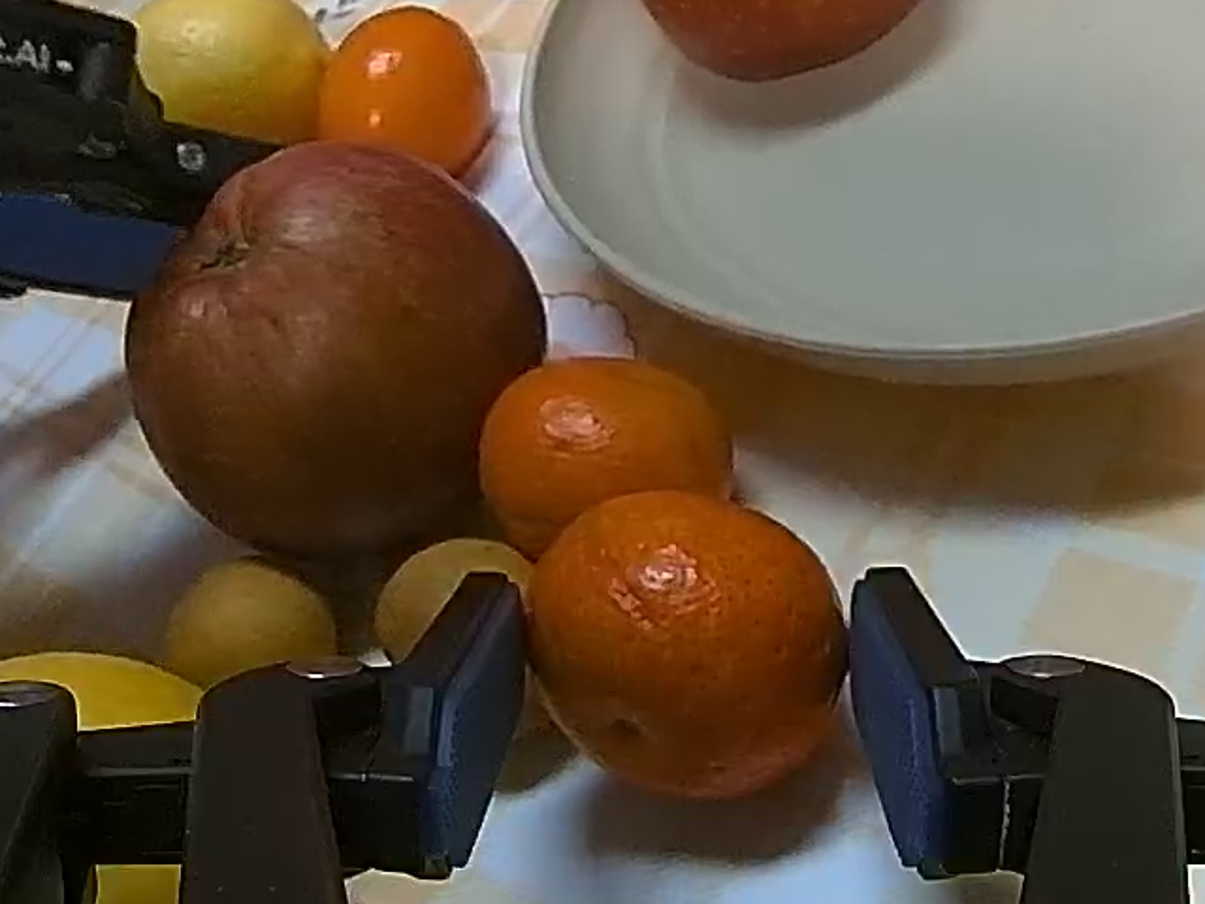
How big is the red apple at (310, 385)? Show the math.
True size ≈ 6.4 cm
Opposite edges: (210, 520), (460, 187)
Apparent size = √((460 − 210)² + (520 − 187)²) = 416 px
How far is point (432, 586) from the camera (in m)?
0.18
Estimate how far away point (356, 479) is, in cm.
20.0
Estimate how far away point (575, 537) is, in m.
0.14
